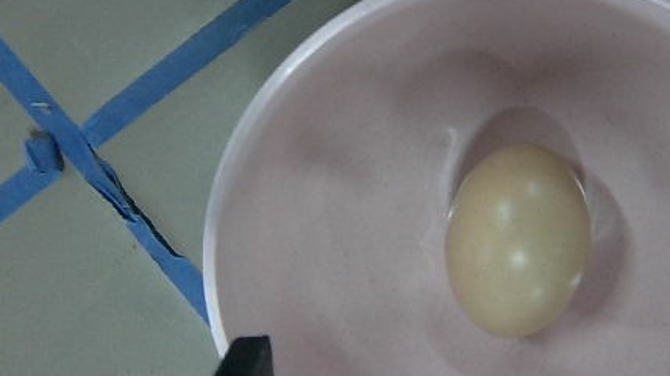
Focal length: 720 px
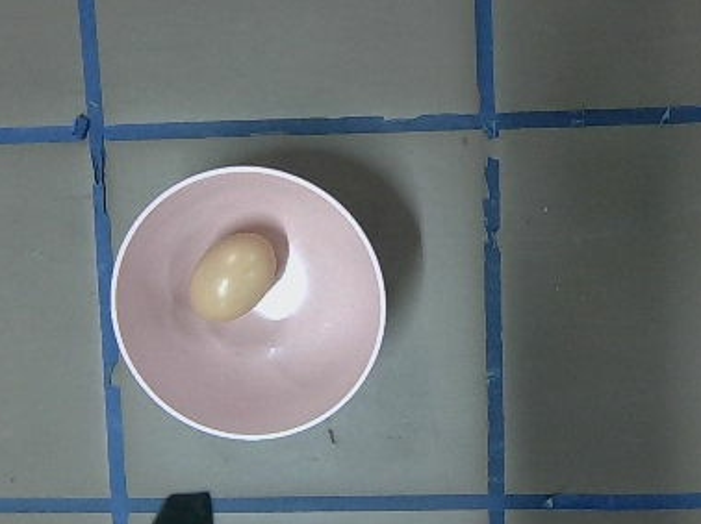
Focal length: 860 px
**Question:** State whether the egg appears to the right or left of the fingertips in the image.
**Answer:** Left.

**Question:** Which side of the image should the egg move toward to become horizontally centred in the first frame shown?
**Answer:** Left.

